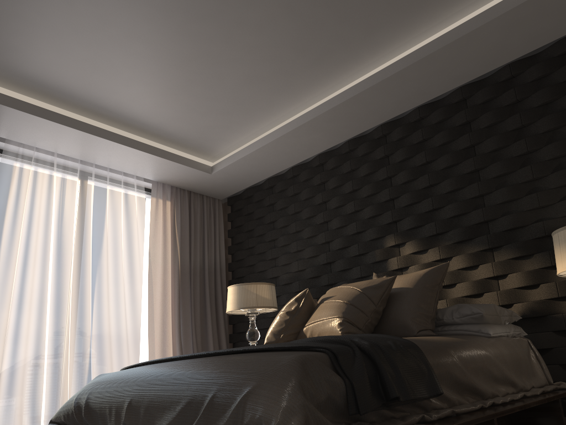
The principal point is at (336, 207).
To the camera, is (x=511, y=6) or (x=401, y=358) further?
(x=511, y=6)

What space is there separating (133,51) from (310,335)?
2281 mm

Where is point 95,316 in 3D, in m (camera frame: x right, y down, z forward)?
(-2.18, 0.99, 4.40)

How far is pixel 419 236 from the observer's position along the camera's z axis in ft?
12.8

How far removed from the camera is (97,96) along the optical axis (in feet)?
12.7

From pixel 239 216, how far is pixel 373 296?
306cm

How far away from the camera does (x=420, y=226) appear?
388cm

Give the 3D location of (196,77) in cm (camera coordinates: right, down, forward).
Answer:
(-107, -100, 373)

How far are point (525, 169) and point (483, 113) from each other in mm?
577

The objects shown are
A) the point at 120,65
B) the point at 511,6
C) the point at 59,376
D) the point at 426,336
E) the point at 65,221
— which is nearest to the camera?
the point at 426,336

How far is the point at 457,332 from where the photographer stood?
9.79ft

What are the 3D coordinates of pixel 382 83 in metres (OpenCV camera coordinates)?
(0.35, -0.94, 3.69)

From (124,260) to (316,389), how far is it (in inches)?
146

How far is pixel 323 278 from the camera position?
452 cm

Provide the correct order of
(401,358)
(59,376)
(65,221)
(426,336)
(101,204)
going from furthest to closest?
(101,204) → (65,221) → (59,376) → (426,336) → (401,358)

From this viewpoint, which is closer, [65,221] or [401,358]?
[401,358]

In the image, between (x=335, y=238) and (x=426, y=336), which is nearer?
(x=426, y=336)

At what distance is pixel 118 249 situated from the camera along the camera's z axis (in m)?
4.68

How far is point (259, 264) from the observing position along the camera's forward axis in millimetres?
5209

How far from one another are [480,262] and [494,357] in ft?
3.25

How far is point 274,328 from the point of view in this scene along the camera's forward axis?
3164mm

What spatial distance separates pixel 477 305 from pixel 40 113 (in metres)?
3.53

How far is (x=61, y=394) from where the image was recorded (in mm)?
3937
